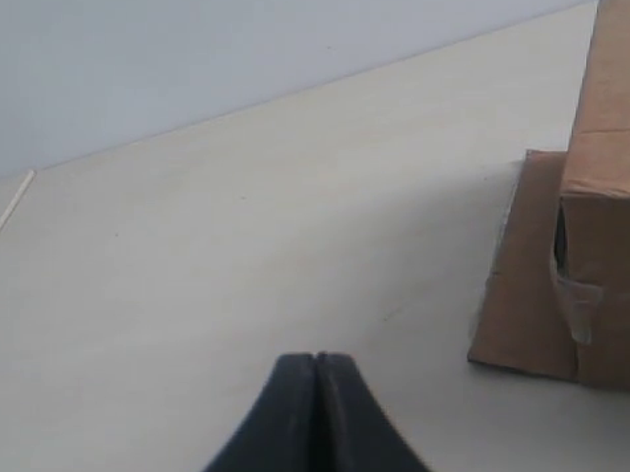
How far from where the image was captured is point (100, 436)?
379 mm

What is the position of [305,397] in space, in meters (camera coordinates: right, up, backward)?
(-0.001, -0.024, -0.098)

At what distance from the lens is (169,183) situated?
23.70 inches

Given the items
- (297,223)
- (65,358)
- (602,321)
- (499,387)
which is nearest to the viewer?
(602,321)

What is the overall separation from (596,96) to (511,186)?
5.74 inches

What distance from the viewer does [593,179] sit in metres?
0.254

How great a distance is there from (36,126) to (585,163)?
587mm

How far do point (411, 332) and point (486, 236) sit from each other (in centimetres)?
8.7

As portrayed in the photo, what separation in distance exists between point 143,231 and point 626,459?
39.7cm

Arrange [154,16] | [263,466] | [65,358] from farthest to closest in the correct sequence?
1. [154,16]
2. [65,358]
3. [263,466]

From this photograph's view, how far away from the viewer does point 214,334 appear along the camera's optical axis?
16.42 inches

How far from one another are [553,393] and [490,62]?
0.366 meters

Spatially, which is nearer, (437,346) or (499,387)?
(499,387)

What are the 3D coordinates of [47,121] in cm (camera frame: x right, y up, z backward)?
(-27.9, 11.9, -68.1)

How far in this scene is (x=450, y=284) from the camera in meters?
0.386

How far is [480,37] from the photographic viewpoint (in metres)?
0.639

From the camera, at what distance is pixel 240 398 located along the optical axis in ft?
1.207

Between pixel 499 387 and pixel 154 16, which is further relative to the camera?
pixel 154 16

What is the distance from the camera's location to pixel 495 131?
0.499 meters

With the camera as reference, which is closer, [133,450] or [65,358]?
[133,450]

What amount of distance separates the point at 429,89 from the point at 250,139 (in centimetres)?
17.3

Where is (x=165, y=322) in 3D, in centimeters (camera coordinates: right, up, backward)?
(-10.1, -5.9, -44.3)

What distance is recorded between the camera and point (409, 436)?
1.034 ft
